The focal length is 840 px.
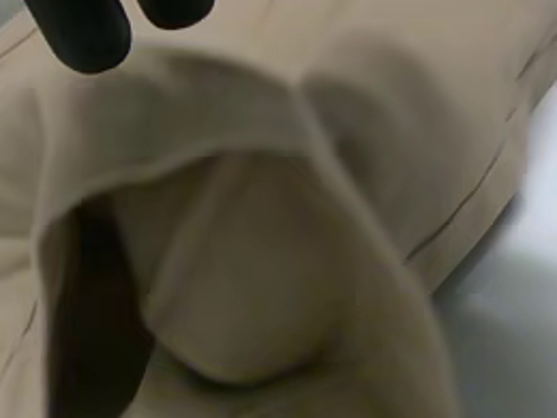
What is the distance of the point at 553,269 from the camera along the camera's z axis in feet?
0.729

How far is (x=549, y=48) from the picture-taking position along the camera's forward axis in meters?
0.280

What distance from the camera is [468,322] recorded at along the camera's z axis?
0.220 m

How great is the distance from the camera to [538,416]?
0.633ft

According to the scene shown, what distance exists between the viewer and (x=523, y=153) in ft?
0.832

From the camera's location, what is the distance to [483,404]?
0.201 metres
